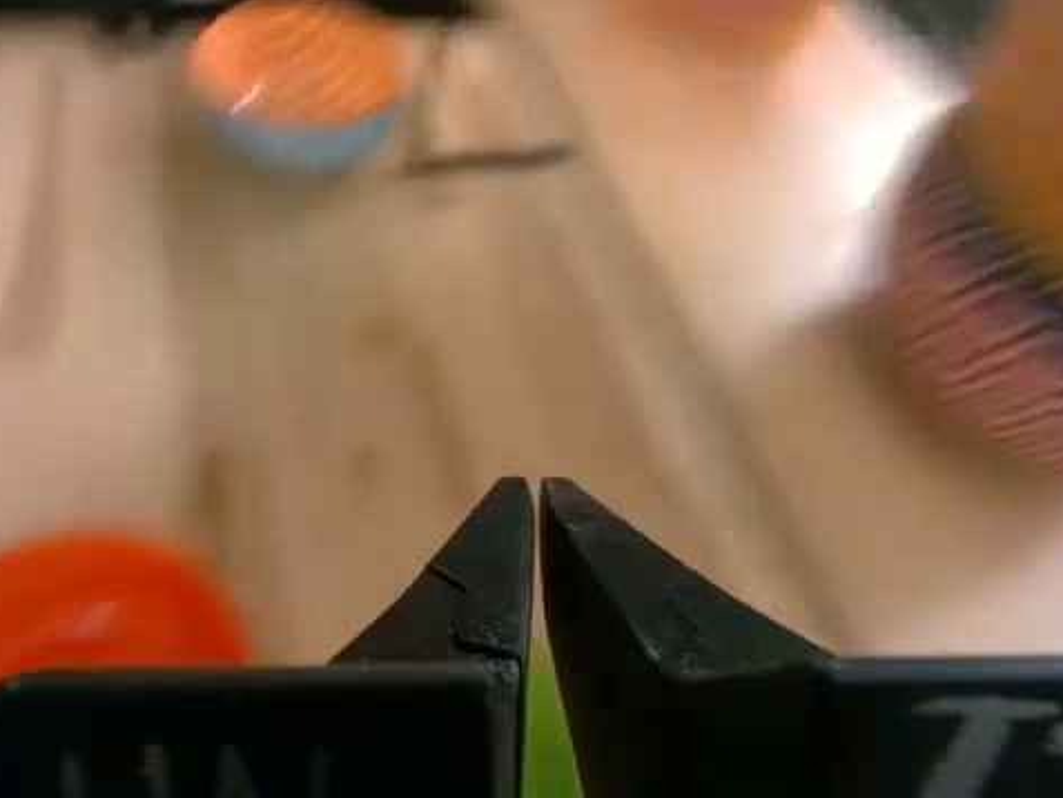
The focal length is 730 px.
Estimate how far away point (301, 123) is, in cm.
38.0
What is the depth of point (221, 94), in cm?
39.3
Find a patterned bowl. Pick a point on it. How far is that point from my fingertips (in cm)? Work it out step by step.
Where the fingertips would meet: at (549, 520), depth ≈ 10.9 cm
Patterned bowl: at (297, 74), depth ≈ 45.3 cm
Ahead = object depth - fingertip depth = 45.3 - 10.9 = 34.4 cm
Right of the fingertips ≈ -12.3 cm
Down from the fingertips ≈ -21.9 cm
Distance = sqrt(ahead^2 + right^2 + down^2) = sqrt(34.4^2 + (-12.3)^2 + (-21.9)^2) = 42.6 cm
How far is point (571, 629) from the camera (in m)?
0.087
